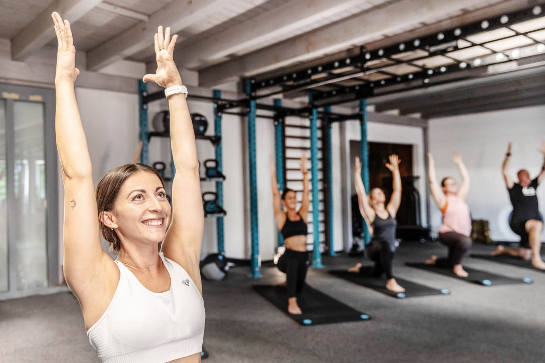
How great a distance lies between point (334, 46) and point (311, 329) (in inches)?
114

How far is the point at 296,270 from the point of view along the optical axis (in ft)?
14.0

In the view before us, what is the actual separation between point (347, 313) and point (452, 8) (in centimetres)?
286

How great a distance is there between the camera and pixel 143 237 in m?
1.01

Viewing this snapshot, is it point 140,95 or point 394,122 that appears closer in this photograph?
point 140,95

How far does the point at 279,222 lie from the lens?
14.9 feet

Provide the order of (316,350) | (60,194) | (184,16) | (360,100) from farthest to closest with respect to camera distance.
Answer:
(360,100), (60,194), (184,16), (316,350)

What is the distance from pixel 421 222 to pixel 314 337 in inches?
286

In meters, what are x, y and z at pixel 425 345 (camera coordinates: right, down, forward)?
(1.18, 1.26, 3.17)

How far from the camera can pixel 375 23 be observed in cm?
400

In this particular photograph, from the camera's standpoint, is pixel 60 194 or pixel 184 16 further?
pixel 60 194

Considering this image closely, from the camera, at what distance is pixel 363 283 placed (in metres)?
5.16

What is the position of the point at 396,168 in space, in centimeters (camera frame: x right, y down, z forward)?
(151, -15, 501)

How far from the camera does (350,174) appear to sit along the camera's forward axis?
8320 mm

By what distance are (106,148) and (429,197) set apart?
299 inches

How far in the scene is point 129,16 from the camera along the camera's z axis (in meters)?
4.18

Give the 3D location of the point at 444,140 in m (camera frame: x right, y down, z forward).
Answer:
(4.07, -0.99, 9.79)

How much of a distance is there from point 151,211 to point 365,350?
2579mm

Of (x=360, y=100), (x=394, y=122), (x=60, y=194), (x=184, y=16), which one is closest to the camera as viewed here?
(x=184, y=16)

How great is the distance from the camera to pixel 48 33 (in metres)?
4.09

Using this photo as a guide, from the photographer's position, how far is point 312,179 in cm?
633

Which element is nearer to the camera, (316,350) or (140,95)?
(316,350)

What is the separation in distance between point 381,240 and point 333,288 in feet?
2.68
